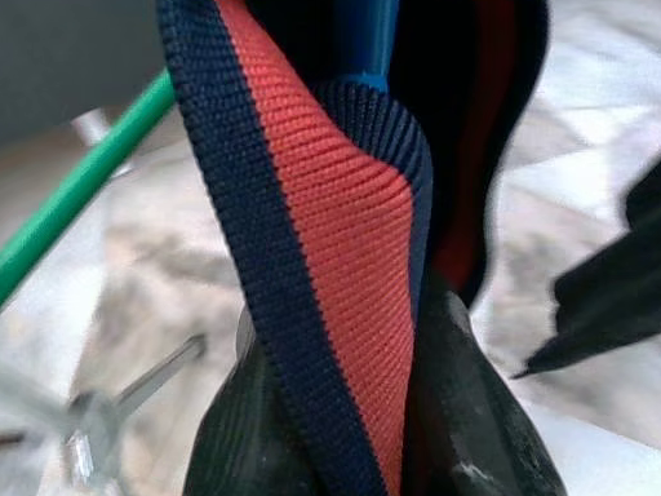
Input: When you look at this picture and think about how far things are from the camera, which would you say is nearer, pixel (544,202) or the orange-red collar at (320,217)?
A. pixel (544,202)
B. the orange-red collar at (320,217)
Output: B
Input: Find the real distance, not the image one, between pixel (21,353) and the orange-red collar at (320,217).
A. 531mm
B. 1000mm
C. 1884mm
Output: B
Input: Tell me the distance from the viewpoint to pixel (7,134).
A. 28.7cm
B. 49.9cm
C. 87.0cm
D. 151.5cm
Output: C
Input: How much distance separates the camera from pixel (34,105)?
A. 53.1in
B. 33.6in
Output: B
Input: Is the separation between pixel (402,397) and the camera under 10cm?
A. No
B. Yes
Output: B
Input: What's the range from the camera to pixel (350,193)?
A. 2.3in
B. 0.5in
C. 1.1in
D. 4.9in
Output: A
